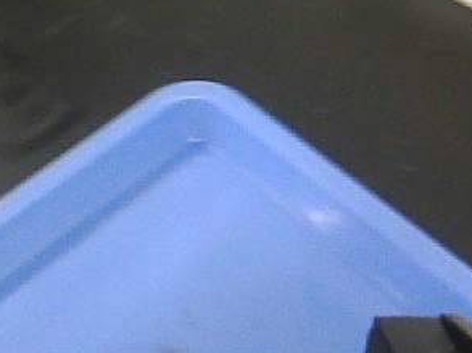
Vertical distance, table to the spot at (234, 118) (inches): 1.2
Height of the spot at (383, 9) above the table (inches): 0.0
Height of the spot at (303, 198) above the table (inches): 0.6
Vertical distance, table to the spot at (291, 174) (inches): 1.0
